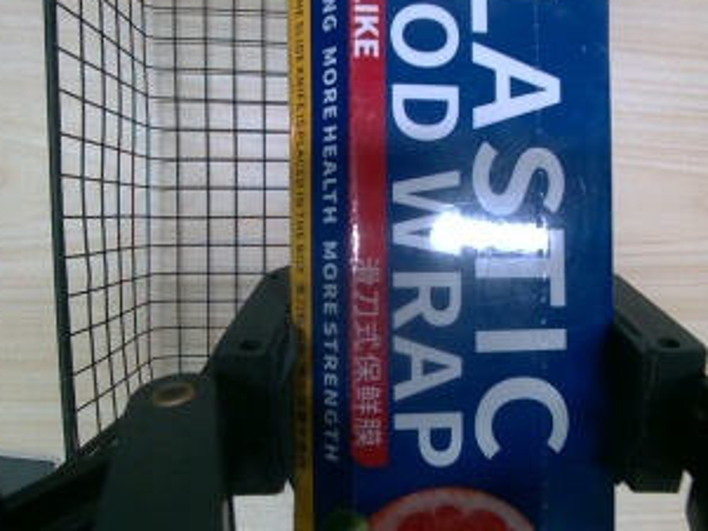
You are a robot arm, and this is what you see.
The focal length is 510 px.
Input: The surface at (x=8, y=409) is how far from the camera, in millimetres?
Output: Maybe 248 mm.
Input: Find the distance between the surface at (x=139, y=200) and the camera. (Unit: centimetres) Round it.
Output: Estimated at 24 cm.
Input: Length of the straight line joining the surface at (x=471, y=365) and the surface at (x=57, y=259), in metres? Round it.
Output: 0.14 m or so.
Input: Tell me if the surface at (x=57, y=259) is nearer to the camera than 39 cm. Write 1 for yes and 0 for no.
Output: 1
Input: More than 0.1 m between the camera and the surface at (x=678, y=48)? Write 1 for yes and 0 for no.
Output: 1
